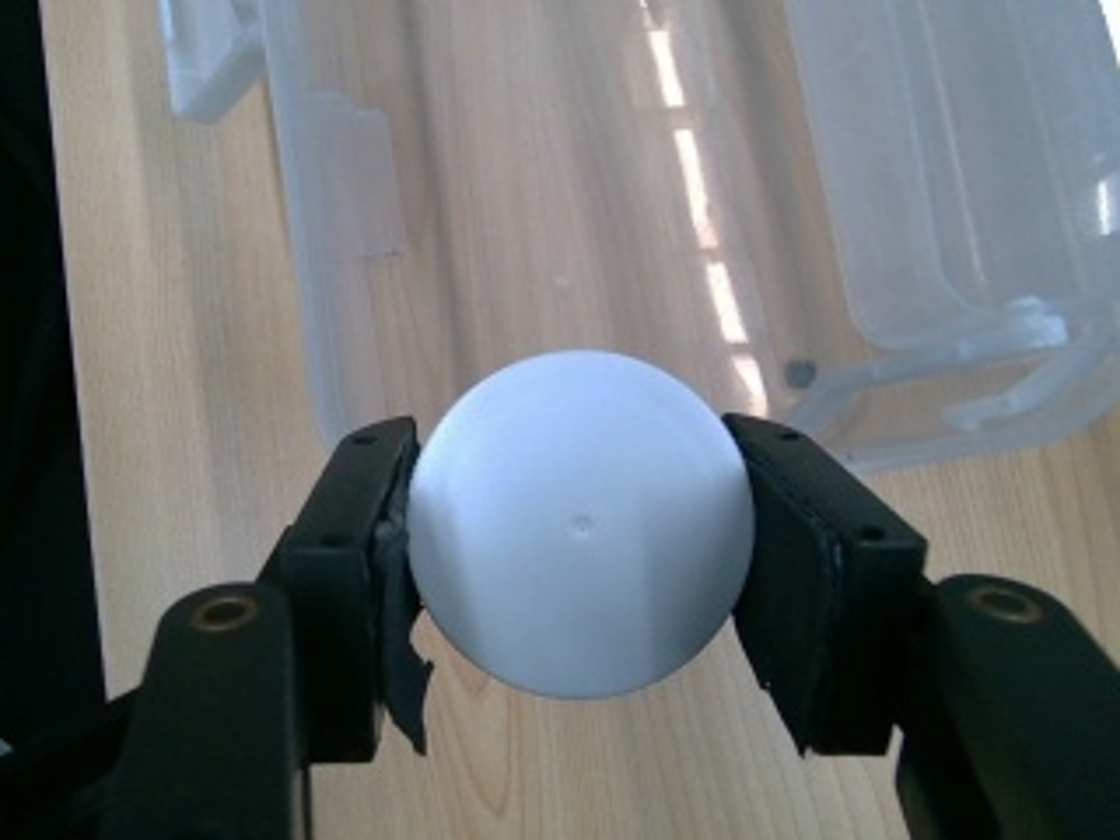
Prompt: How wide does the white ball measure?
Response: about 3.9 centimetres

